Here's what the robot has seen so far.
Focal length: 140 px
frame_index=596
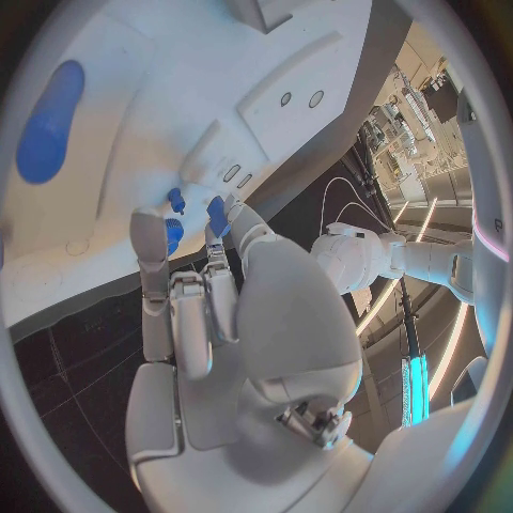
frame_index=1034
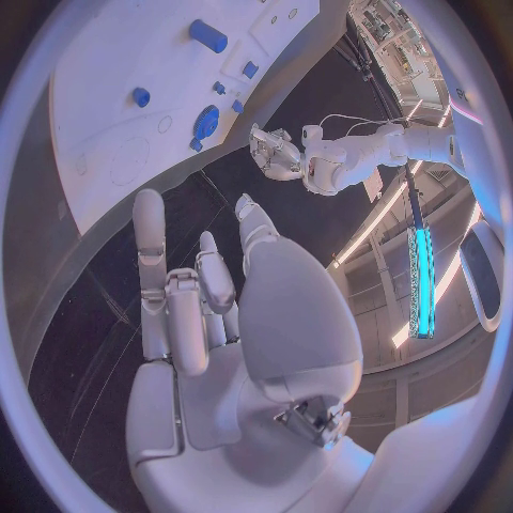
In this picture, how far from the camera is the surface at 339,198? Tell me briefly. Roughly 0.972 metres.
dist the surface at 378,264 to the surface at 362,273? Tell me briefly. Around 0.312 metres, point to point.
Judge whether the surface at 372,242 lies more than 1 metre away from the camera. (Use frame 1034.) Yes
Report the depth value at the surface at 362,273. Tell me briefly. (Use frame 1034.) Looks like 2.070 metres.
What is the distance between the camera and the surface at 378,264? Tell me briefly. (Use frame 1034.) About 1.805 metres.
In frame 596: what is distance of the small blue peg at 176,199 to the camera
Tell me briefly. Its depth is about 0.124 metres.
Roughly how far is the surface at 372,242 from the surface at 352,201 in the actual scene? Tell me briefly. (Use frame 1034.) Approximately 1.619 metres.
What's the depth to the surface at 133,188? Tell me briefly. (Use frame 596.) Roughly 0.085 metres from the viewpoint.
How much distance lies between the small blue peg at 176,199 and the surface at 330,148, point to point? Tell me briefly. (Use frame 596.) About 0.393 metres, straight-line.
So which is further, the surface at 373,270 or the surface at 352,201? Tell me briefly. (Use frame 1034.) I think the surface at 373,270.
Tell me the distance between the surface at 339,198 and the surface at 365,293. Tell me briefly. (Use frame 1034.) I'd say 1.918 metres.
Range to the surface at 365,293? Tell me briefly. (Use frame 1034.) Somewhere near 2.036 metres.
